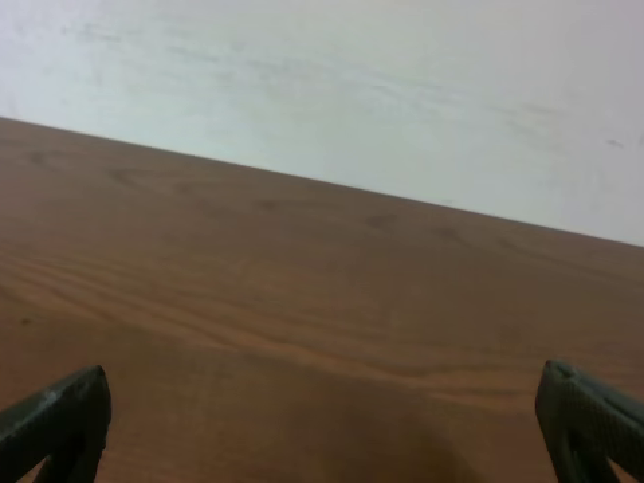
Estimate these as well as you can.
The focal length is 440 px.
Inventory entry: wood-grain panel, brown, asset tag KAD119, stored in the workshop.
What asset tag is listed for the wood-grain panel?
KAD119
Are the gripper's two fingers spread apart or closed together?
spread apart
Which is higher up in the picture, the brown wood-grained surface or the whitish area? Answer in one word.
whitish
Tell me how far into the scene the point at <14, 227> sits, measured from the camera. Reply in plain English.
The picture puts the point at <14, 227> at a depth of 0.410 metres.
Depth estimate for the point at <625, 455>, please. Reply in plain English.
From the lens, the point at <625, 455> is about 0.069 metres away.
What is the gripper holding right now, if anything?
nothing
